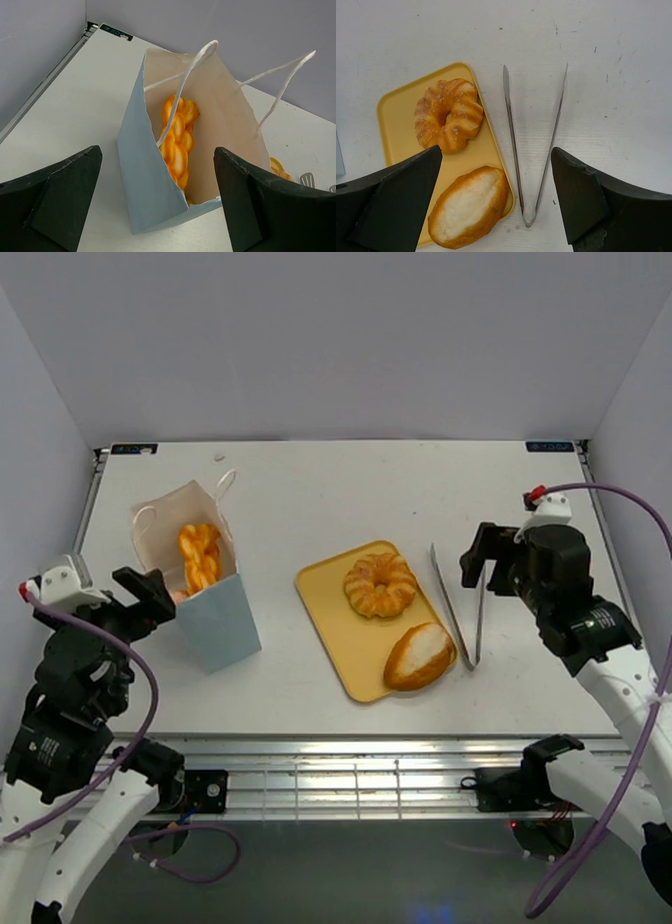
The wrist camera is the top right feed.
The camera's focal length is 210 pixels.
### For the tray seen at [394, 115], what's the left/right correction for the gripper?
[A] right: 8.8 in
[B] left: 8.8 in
B

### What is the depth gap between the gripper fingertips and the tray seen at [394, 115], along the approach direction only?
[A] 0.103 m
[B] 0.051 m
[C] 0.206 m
C

